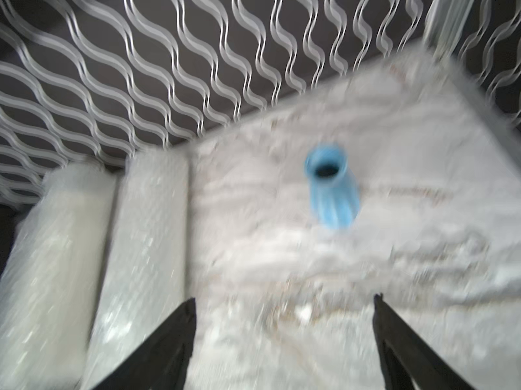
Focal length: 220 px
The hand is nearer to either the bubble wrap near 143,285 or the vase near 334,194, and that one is the vase.
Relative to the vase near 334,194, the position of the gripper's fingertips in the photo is lower.
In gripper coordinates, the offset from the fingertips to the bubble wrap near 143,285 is 17.6 cm left, 12.4 cm down and 12.5 cm forward.
